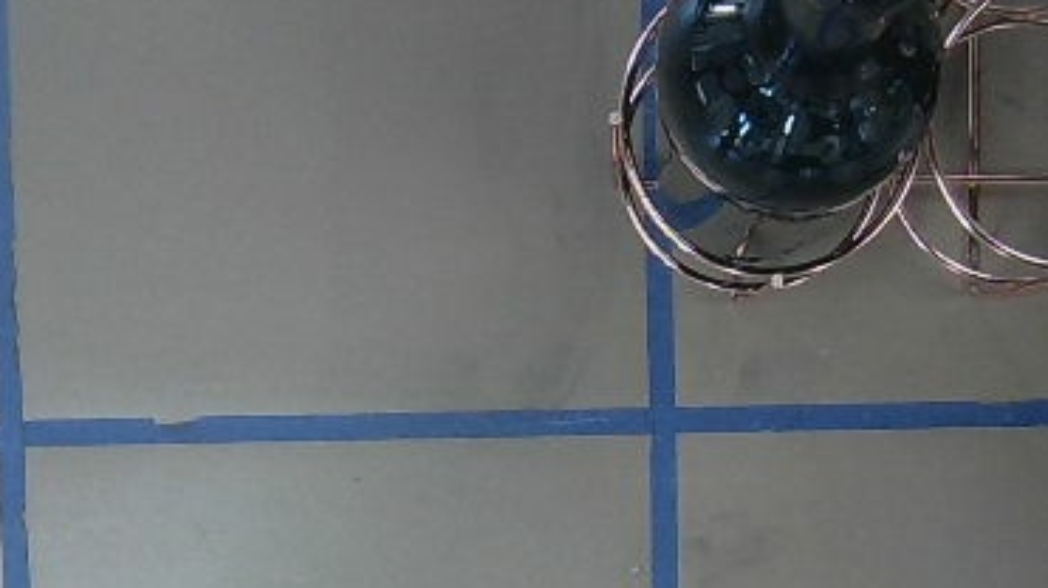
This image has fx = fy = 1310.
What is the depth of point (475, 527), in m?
0.490
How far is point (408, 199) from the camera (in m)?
0.482
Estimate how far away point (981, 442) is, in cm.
48.7
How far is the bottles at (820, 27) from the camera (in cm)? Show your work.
Actual span ≈ 6.6 cm
Edges: (668, 14), (941, 39)
Apparent span = √((941 - 668)² + (39 - 14)²) = 274 px
Depth = focal length · actual span / apparent span = 1310 · 6.6 / 274 = 31.6 cm
